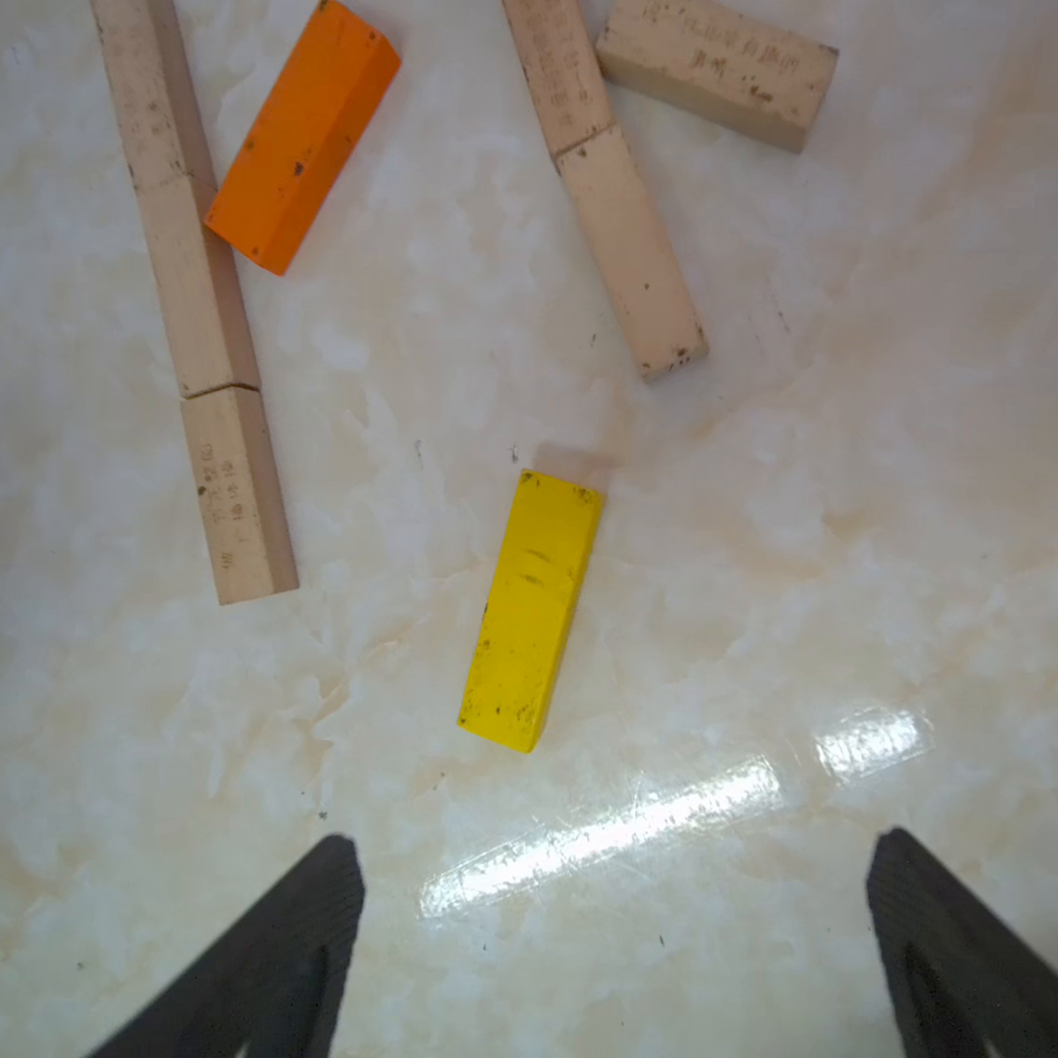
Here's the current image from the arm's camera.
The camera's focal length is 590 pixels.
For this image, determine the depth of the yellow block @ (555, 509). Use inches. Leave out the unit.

8.2

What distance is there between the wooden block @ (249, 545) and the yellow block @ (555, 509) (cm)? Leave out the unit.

12.0

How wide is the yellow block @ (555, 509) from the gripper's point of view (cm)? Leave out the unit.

3.0

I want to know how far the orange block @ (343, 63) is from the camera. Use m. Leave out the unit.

0.213

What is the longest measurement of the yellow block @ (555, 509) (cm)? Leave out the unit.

9.0

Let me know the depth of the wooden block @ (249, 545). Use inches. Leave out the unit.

8.9

